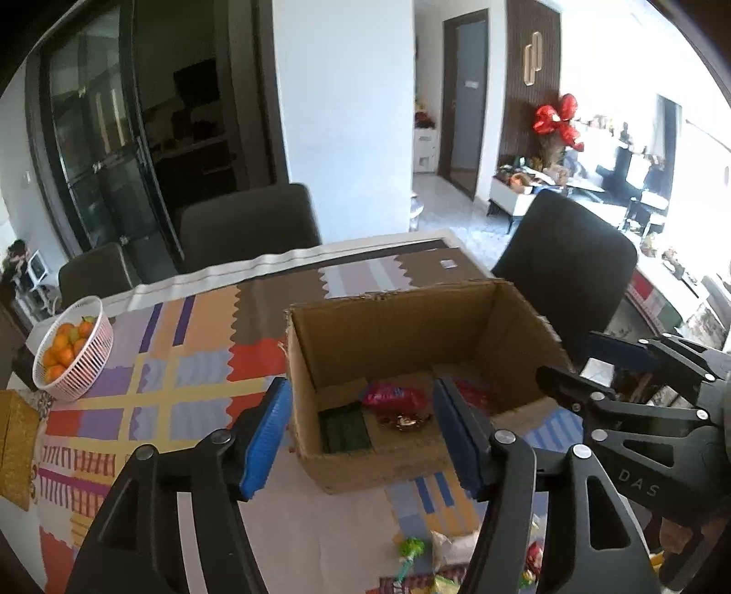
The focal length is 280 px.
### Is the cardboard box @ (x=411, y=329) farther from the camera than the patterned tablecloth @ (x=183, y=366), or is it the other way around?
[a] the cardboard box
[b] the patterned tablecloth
b

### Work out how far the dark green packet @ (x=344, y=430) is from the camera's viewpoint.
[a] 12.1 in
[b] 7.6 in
a

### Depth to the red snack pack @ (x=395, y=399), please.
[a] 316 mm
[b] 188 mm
a

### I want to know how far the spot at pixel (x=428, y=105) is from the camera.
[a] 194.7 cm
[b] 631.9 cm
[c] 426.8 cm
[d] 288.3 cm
d

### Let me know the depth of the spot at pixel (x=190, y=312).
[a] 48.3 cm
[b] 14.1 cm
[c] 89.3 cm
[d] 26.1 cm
a

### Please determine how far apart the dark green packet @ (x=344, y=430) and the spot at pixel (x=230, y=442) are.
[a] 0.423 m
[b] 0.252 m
b

